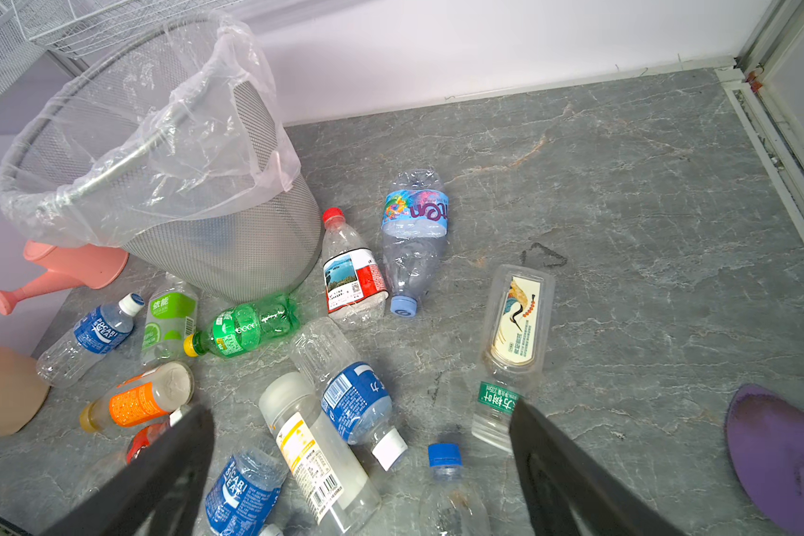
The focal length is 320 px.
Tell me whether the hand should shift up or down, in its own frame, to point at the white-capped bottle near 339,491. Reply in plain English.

It's down.

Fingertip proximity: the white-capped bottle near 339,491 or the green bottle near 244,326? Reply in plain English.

My pick is the white-capped bottle.

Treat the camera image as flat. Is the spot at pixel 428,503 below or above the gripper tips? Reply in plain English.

The spot at pixel 428,503 appears below the gripper tips in the camera image.

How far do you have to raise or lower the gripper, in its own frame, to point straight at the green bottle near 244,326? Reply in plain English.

It's 18.0 cm down in the gripper's frame.

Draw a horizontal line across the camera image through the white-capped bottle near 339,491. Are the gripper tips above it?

Yes.

